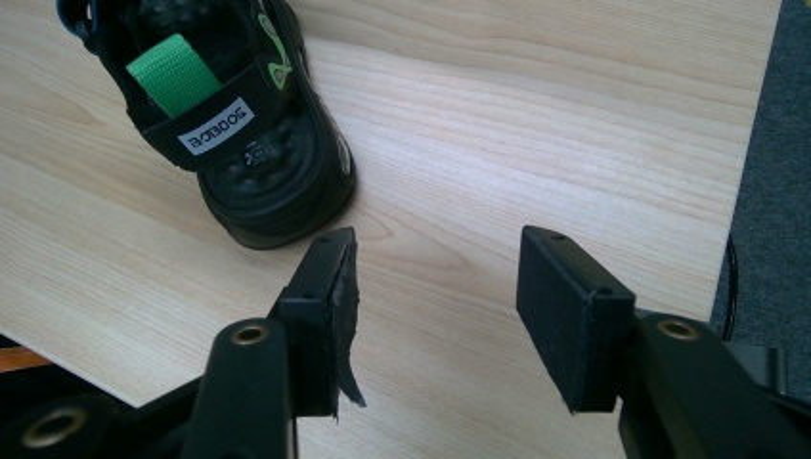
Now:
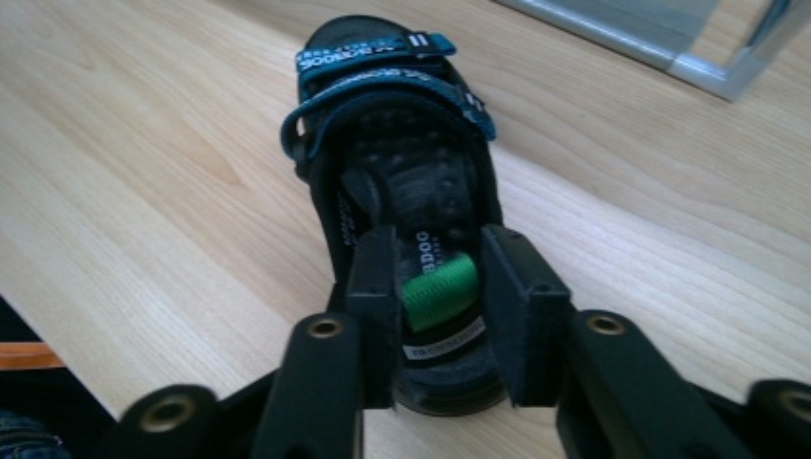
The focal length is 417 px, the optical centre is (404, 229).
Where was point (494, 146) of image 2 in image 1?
[310, 37]
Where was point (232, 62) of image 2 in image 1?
hidden
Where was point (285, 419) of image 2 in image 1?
on the gripper
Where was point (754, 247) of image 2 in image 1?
[527, 62]
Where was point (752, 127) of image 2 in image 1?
out of view
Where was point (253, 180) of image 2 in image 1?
[106, 116]
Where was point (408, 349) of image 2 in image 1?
[183, 143]
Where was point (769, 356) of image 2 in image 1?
[546, 139]
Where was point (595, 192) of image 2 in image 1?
[398, 52]
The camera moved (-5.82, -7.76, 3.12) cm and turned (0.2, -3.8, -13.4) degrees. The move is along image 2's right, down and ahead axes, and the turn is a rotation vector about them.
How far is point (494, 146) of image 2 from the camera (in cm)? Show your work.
Same point in image 1: (310, 37)
Lens distortion: small
With the camera's turn undone = (310, 37) rotated by (-0.2, 3.8, 13.4) degrees = (385, 27)
Shift in y = 27 - 146 = -119 px
Pixels from centre = 27 - 229 = -202 px
Depth = (focal length * move down - pixels from centre * move ahead) / shift = (417 * (-7.76) - (-202) * 3.12) / (-119) = (-3235.92 - (-630.24)) / (-119) = -2605.68 / (-119) = 21.9 cm
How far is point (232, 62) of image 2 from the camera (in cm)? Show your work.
Same point in image 1: hidden, so can't triangulate
Depth by eye: about 25.5 cm
